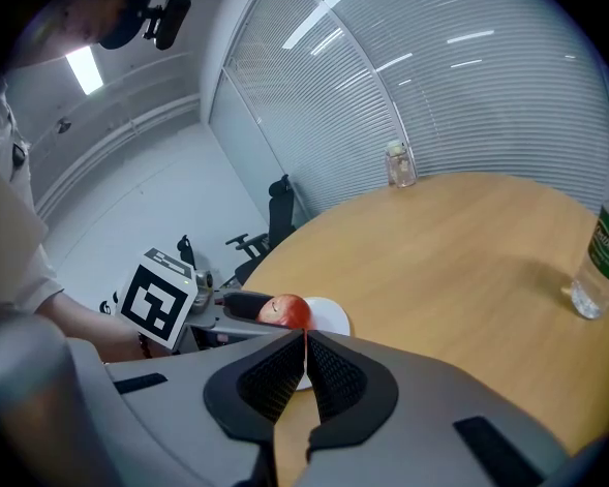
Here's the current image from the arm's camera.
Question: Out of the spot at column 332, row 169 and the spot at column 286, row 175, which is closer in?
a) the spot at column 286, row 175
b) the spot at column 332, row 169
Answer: b

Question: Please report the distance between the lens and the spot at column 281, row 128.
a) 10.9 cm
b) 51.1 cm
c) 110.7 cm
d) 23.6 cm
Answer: c

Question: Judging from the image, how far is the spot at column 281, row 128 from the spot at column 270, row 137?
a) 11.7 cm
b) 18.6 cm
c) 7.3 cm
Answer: b

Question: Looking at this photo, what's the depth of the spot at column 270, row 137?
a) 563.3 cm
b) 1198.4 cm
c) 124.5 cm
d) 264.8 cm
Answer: c

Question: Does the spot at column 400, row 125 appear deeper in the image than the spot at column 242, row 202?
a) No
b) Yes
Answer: a

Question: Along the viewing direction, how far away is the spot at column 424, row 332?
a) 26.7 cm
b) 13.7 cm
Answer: b

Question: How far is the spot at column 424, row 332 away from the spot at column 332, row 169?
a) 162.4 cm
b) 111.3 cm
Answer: b

